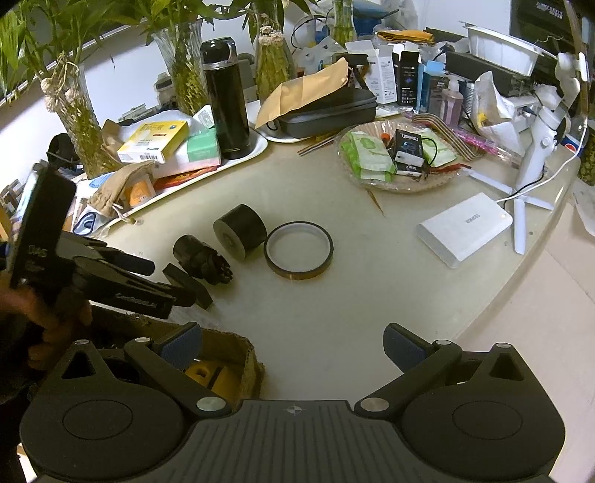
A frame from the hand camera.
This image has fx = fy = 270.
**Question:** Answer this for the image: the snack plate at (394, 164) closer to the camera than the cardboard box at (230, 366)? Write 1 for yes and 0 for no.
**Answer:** 0

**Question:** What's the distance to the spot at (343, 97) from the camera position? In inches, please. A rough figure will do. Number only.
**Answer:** 19

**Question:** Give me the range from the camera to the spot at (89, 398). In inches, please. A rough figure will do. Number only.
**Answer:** 2

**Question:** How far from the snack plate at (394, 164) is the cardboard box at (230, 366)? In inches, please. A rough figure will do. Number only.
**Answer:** 14

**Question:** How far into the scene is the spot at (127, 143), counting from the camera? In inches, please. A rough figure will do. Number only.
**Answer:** 17

